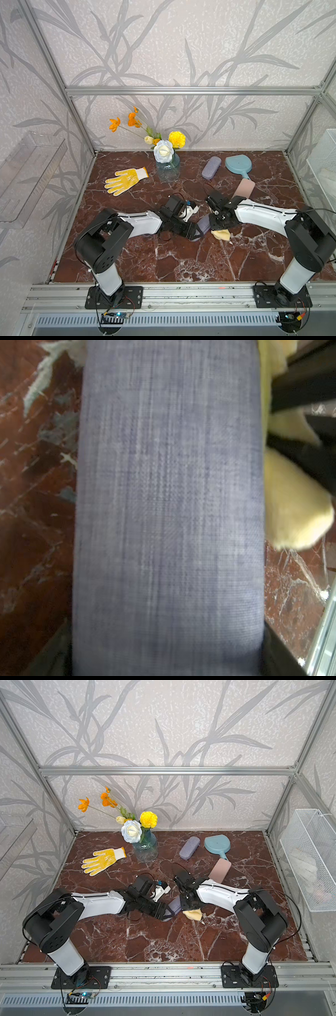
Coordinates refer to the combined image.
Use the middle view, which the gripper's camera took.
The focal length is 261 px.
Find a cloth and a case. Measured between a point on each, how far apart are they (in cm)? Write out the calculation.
Cloth: pixel (292, 504), depth ≈ 10.7 cm
Case: pixel (168, 496), depth ≈ 7.1 cm
Difference across the image ≈ 5.2 cm
Depth difference = 10.7 − 7.1 = 3.6 cm
Distance = √(difference across the image² + depth difference²) = √(5.2² + 3.6²) = 6.3 cm
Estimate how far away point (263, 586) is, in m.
0.079
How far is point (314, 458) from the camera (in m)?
0.109
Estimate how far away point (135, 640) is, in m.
0.068
